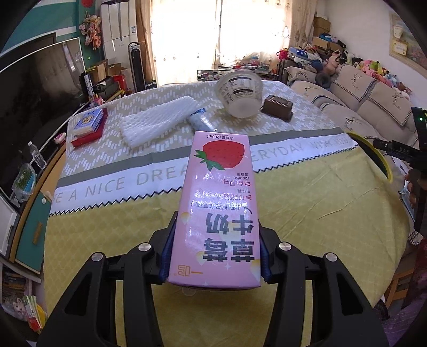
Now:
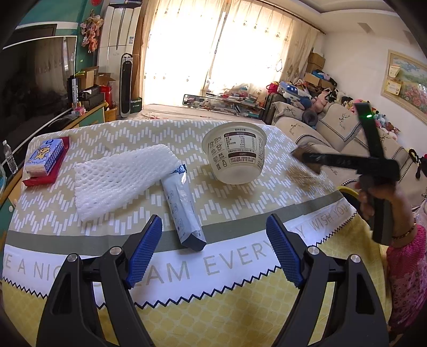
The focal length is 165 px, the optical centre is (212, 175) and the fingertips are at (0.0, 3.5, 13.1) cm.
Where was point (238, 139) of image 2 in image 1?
[239, 81]
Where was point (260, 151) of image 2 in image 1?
[256, 88]
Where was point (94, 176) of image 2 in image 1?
[137, 122]
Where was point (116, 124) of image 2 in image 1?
[145, 92]
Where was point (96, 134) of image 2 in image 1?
[130, 101]
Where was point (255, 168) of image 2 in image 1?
[254, 100]
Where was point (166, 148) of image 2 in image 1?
[189, 97]
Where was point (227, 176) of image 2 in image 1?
[235, 109]
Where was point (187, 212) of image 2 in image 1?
[210, 128]
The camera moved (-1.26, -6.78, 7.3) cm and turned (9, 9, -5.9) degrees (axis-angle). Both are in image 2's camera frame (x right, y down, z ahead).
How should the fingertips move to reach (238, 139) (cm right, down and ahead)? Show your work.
In image 1: (239, 81)
Lens distortion: too large to triangulate
Depth: about 18.6 cm
Right of the camera: about 3.1 cm
Down from the camera: about -4.2 cm
From the fingertips = (right, down, depth) - fingertips = (3.1, -4.2, 18.6) - (0.0, 3.5, 13.1) = (3.1, -7.7, 5.5) cm
Between the fingers? no
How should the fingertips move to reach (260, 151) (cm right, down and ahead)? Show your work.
In image 1: (256, 88)
Lens distortion: too large to triangulate
Depth: about 19.2 cm
Right of the camera: about 5.9 cm
Down from the camera: about -2.9 cm
From the fingertips = (right, down, depth) - fingertips = (5.9, -2.9, 19.2) - (0.0, 3.5, 13.1) = (5.9, -6.4, 6.1) cm
Between the fingers? no
